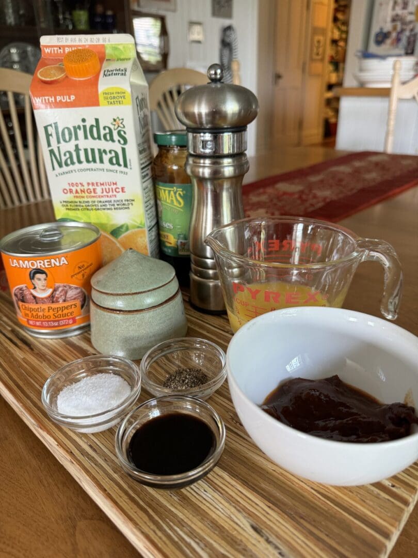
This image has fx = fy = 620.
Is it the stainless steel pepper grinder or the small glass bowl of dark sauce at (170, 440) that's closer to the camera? the small glass bowl of dark sauce
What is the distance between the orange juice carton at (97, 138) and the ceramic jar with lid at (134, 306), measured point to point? 15.6 cm
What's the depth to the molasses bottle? 56.5 cm
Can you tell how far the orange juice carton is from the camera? 52.9 cm
